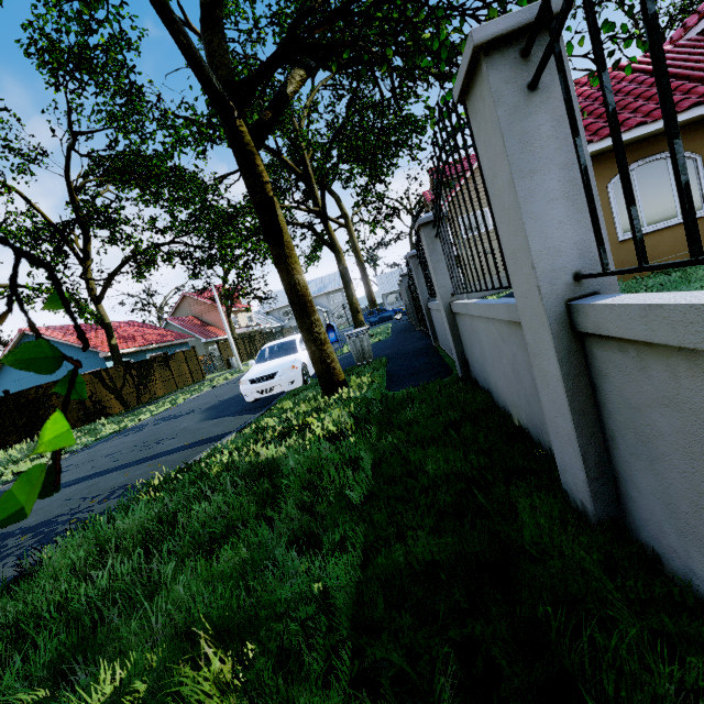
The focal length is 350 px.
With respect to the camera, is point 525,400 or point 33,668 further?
point 525,400

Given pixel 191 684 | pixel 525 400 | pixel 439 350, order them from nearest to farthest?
pixel 191 684
pixel 525 400
pixel 439 350

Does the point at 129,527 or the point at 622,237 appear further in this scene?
the point at 622,237

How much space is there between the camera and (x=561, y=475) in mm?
2188

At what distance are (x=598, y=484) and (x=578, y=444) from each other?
240 millimetres

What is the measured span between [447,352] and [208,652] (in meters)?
6.94

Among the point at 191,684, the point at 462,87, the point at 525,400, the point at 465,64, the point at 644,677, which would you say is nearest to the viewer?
the point at 644,677

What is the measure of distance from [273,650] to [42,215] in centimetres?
2349

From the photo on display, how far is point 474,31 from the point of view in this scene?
1567 millimetres

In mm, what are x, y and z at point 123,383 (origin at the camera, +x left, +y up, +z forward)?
(12462, -1712, 19219)

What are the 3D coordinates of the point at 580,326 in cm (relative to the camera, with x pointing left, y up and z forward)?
(-107, 12, 165)

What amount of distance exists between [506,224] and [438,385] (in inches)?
156

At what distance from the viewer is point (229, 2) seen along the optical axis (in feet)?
34.5

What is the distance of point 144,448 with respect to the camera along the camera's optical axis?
26.2 ft

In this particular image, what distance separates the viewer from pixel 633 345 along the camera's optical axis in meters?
1.34

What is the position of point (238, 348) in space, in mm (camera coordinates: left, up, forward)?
(10785, 365, 33344)

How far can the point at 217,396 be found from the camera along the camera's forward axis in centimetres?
1386

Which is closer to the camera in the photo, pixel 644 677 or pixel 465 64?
pixel 644 677

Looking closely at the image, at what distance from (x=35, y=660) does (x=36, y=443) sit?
645 inches

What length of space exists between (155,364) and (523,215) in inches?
952

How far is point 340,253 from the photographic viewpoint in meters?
18.2

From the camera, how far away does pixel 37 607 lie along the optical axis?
2600mm

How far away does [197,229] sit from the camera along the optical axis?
64.1 feet
